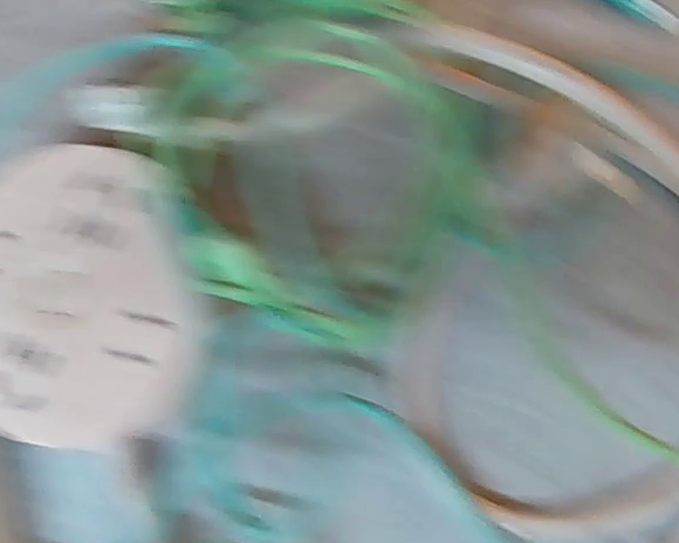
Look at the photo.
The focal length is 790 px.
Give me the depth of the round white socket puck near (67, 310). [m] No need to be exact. About 0.24 m
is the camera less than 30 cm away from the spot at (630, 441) Yes
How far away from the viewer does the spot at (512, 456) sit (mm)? About 233 mm
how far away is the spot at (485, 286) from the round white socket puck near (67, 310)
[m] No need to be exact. About 0.13 m
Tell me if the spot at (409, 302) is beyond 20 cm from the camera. Yes
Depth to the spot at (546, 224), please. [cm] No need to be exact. About 25 cm
